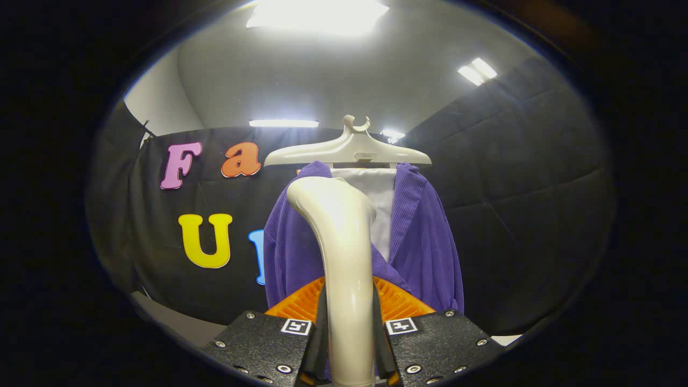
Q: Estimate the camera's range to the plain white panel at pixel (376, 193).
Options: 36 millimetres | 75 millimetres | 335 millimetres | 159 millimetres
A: 335 millimetres
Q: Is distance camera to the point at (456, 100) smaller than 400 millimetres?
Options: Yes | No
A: No
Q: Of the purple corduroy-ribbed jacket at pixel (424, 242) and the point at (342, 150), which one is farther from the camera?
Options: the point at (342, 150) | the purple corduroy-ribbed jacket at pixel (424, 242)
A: the point at (342, 150)
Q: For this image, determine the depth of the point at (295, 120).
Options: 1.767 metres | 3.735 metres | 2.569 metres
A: 2.569 metres
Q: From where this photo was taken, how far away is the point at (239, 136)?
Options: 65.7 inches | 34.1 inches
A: 34.1 inches
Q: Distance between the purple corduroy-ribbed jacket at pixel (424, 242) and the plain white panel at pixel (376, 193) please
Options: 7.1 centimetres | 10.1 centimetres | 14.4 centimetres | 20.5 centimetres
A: 14.4 centimetres
